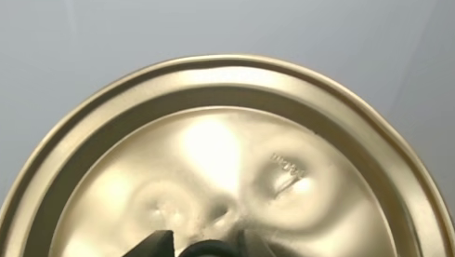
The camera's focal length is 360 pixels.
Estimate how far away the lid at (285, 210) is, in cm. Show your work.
Actual span ≈ 16.1 cm
Edges: (19, 177), (453, 231)
Span in pixels = √((453 − 19)² + (231 − 177)²) = 437 px
Depth = focal length × actual span / span in pixels = 360 × 16.1 / 437 = 13.3 cm
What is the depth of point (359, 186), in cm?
13.9
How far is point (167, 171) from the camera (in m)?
0.14
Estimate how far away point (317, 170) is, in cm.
14.1
